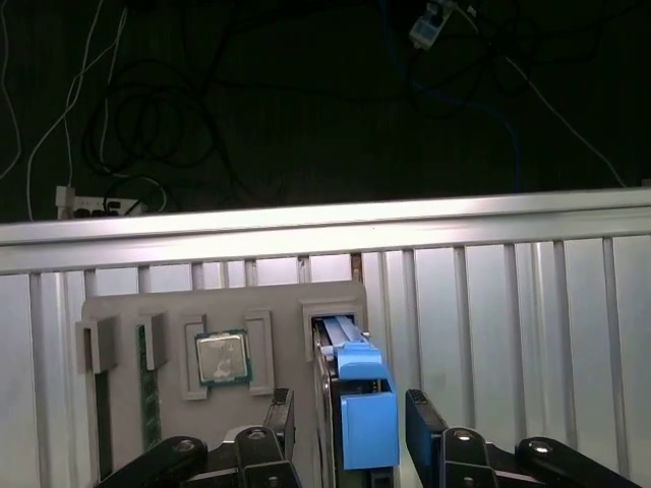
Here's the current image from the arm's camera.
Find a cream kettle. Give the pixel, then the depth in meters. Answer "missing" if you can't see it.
missing
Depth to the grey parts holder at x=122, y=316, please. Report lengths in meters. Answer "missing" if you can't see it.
0.287
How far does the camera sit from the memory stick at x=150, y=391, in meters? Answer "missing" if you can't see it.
0.273
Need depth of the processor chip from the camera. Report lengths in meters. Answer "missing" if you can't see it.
0.278
